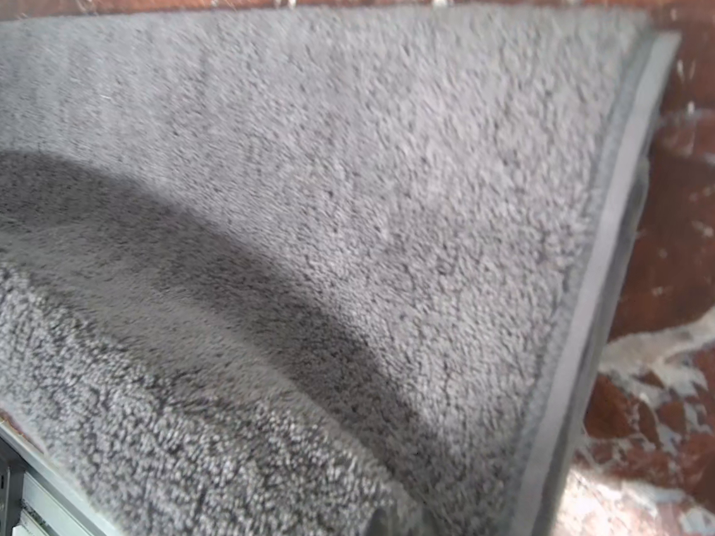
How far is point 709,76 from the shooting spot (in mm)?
118

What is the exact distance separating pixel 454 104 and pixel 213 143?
0.110m

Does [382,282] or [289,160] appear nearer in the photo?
[382,282]

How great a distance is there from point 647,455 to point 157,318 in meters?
0.168

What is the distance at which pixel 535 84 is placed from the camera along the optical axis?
0.439ft

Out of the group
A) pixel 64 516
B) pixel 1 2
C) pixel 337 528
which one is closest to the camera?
pixel 337 528

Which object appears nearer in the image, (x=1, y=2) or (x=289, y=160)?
(x=289, y=160)

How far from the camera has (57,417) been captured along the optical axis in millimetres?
147

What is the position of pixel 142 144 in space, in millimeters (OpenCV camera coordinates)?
(-104, -57, 225)

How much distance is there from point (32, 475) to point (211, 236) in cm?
30.6

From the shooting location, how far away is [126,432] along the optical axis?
13.1 cm

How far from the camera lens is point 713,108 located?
118 mm

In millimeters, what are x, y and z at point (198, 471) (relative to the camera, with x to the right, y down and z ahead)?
(-42, 51, 116)

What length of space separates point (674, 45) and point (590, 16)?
26 millimetres

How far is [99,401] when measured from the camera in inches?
5.49

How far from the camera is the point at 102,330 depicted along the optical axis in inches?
5.96

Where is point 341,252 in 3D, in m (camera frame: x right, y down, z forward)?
(-0.005, -0.005, 0.152)

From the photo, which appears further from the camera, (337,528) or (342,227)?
(342,227)

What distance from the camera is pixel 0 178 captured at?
0.275m

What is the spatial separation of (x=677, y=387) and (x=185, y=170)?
0.681 feet

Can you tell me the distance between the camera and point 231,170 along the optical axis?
18.8 cm

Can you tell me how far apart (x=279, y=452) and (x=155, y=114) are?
0.177m

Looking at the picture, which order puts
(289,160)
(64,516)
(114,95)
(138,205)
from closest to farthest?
(289,160) → (138,205) → (114,95) → (64,516)
